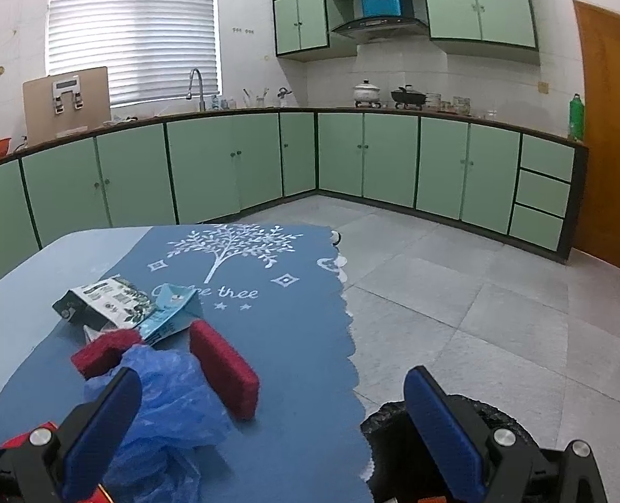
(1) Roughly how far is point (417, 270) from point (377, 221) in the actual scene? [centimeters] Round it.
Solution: About 71 centimeters, straight-line.
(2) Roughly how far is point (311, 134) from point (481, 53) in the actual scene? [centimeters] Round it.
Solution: About 160 centimeters, straight-line.
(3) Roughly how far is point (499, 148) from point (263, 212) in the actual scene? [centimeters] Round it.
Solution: About 173 centimeters, straight-line.
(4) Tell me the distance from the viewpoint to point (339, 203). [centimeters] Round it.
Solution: About 257 centimeters.
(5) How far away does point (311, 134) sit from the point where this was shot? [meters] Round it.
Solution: Somewhere near 2.58 meters.
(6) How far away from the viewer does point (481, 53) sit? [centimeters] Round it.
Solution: Approximately 182 centimeters.
